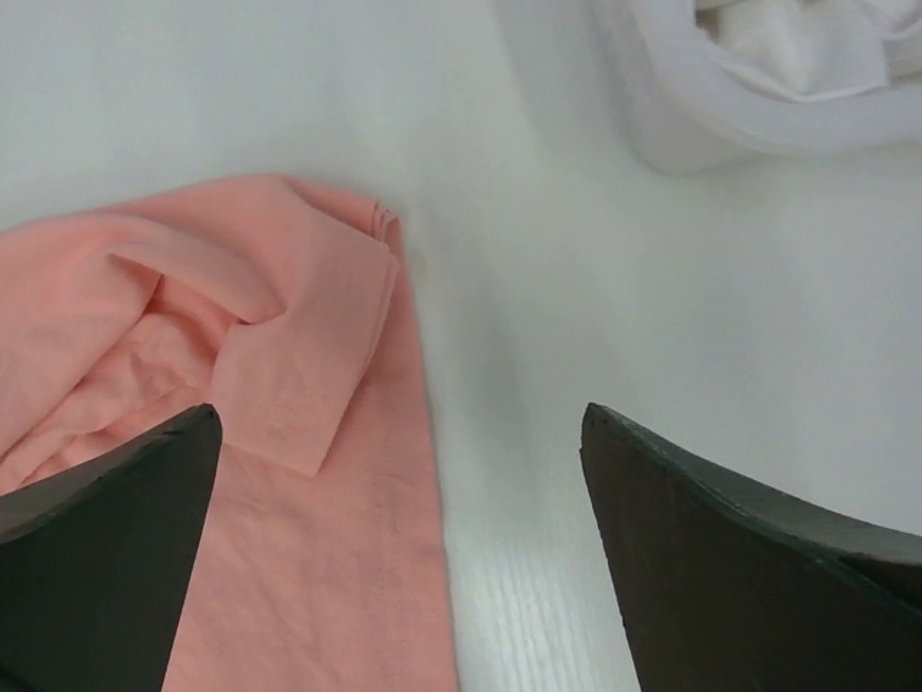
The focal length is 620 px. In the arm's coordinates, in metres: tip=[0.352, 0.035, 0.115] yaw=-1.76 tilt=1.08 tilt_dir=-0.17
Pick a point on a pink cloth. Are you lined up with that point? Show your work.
Pink cloth: pixel (218, 291)
Spot straight below the gripper: (410, 441)
Error right in the picture ≈ -0.074 m
Error up in the picture ≈ 0.056 m
Picture right, in the arm's axes = (cos(yaw), sin(yaw)) = (cos(-1.76), sin(-1.76)) = (-0.188, -0.982)
Picture up, in the arm's axes = (-sin(yaw), cos(yaw)) = (0.982, -0.188)
Move = error right · picture right + error up · picture up = -0.074 · (-0.188, -0.982) + 0.056 · (0.982, -0.188) = (0.069, 0.062) m
Target = tip + move = (0.352, 0.035) + (0.069, 0.062) = (0.421, 0.097) m
Distance to move = √(0.069² + 0.062²) = 0.093 m
Lined up (within 0.02 m)? 0.093 ≥ 0.02, so no
